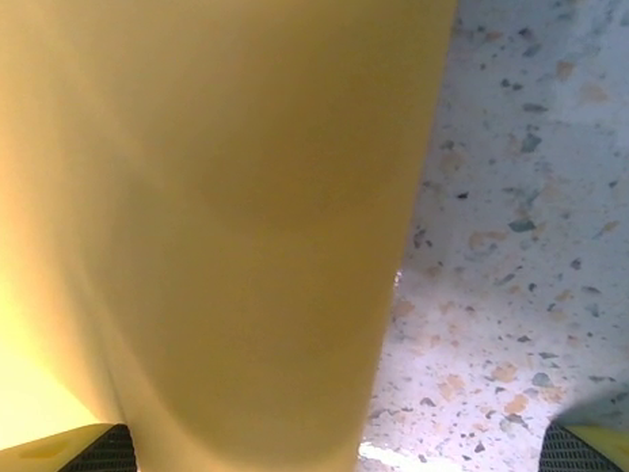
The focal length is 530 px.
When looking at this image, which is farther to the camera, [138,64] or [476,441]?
[476,441]

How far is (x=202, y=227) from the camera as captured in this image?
7.8 centimetres

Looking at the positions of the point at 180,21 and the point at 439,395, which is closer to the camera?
the point at 180,21

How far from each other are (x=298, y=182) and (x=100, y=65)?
3.0cm

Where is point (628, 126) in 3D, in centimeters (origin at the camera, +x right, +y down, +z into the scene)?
(3.9, -1.3, 6.4)

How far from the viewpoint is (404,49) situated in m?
0.063

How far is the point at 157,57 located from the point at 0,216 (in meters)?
0.044

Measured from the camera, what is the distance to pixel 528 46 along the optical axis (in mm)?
63

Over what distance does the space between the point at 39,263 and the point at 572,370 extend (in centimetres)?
9.0

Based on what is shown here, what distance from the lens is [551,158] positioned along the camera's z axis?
0.223 ft

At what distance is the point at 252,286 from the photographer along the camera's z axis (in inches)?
3.17

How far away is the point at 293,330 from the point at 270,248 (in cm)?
1.5

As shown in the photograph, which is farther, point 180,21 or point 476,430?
point 476,430

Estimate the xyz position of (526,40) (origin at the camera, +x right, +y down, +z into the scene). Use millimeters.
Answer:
(25, -23, 63)

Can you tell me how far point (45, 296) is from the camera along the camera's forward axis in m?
0.096

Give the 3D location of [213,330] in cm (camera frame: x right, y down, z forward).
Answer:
(-1.6, 1.5, 8.6)

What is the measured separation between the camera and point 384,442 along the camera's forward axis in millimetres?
97

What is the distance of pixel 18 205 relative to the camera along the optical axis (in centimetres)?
8.8

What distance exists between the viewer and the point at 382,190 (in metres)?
0.072

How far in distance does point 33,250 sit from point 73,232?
12 mm

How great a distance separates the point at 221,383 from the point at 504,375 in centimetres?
4.7
